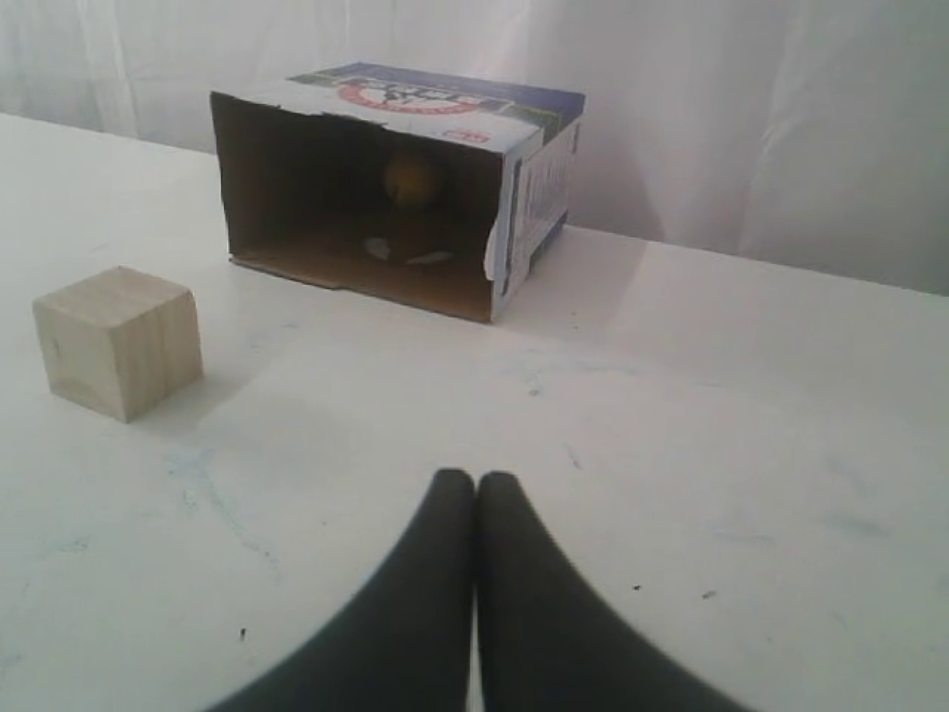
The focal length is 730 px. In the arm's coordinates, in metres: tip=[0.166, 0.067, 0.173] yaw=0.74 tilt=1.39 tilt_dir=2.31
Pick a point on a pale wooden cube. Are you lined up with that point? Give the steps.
Pale wooden cube: pixel (120, 341)
Spot straight below the gripper: below the image
Offset right in the image ≈ -0.190 m
Offset up in the image ≈ 0.261 m
Image right, in the arm's axes = (cos(yaw), sin(yaw)) = (cos(0.74), sin(0.74)) = (0.738, 0.674)
Image up, in the arm's axes = (-sin(yaw), cos(yaw)) = (-0.674, 0.738)
Move = offset right × image right + offset up × image up = -0.190 × (0.738, 0.674) + 0.261 × (-0.674, 0.738) = (-0.316, 0.065) m
Goal = tip + move = (0.166, 0.067) + (-0.316, 0.065) = (-0.150, 0.132) m
Distance to move = √((-0.316)² + 0.065²) = 0.323 m
Lined up (within 0.02 m)? 0.323 ≥ 0.02, so no
